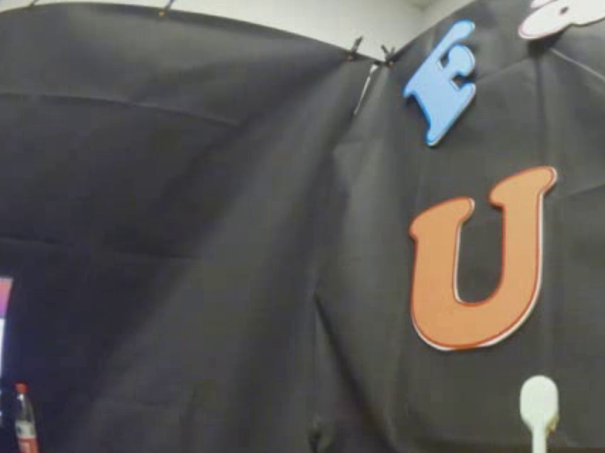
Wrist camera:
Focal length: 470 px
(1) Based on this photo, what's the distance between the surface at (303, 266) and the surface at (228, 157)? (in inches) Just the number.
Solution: 16.4
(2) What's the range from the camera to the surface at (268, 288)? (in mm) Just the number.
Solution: 1112
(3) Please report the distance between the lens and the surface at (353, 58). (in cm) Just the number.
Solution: 148.2
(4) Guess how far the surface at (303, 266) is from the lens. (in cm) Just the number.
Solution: 114.3
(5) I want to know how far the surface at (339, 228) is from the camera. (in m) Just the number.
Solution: 1.109
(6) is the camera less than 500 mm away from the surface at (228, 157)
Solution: no
